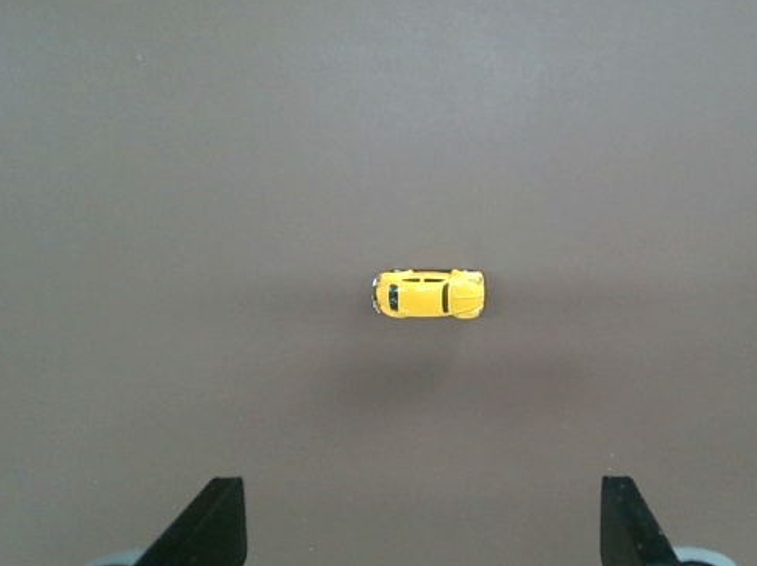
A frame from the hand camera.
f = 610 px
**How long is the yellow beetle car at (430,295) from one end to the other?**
11.0 cm

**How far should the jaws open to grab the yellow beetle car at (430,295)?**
4.5 cm

